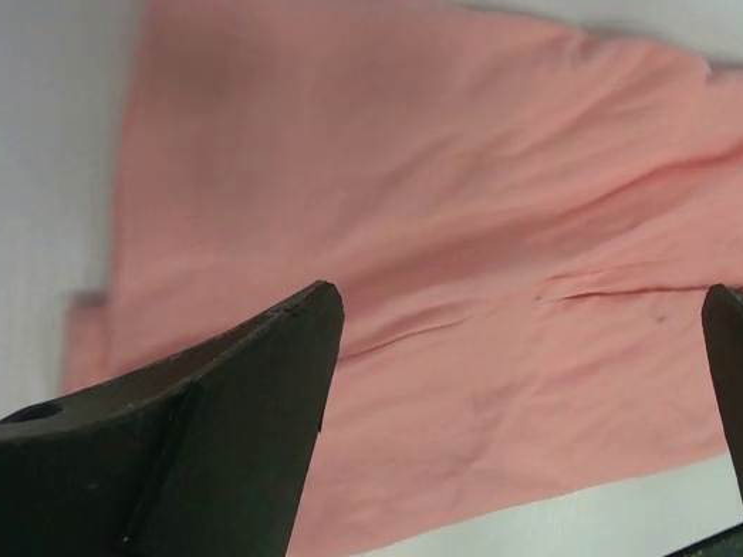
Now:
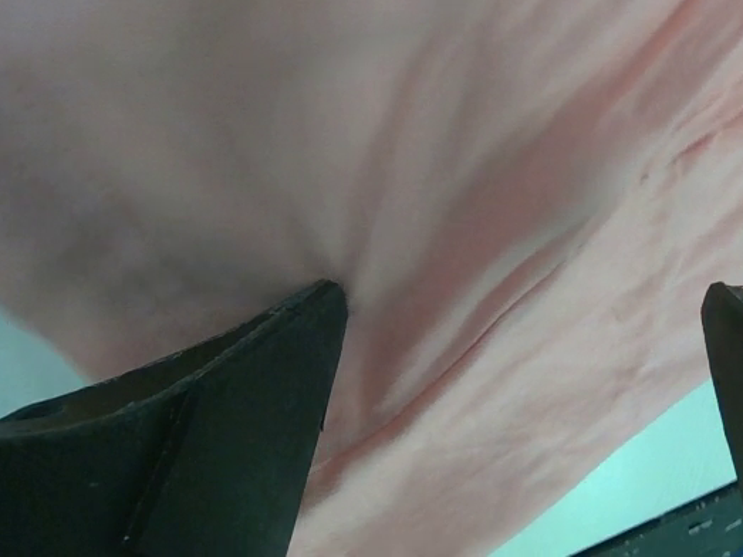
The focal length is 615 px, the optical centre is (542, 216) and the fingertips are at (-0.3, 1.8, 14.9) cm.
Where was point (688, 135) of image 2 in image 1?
[575, 286]
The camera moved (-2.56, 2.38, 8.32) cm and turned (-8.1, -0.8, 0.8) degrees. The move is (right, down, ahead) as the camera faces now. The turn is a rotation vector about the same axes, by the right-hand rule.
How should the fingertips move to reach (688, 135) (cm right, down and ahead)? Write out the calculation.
Match in image 1: (575, 286)
Lens distortion: small
Without the rotation = (575, 286) rotated by (8.1, 0.8, -0.8) degrees = (584, 198)
Disparity in x = 584 − 688 = -104 px
Pixels from centre = 584 − 542 = 42 px
Depth = (focal length × move right − pixels from centre × move ahead) ÷ disparity = (615 × (-2.56) − 42 × 8.32) ÷ (-104) = (-1574.4 − 349.44) ÷ (-104) = -1923.84 ÷ (-104) = 18.5 cm
Right of the camera = (x − centre x) × depth ÷ focal length = (688 − 542) × 18.5 ÷ 615 = 4.4 cm
Down from the camera = (y − centre y) × depth ÷ focal length = (135 − 216) × 18.5 ÷ 615 = -2.4 cm
Offset = (right, down, depth) − fingertips = (4.4, -2.4, 18.5) − (-0.3, 1.8, 14.9) = (4.7, -4.2, 3.6) cm
Would the fingertips close on that exact spot? no
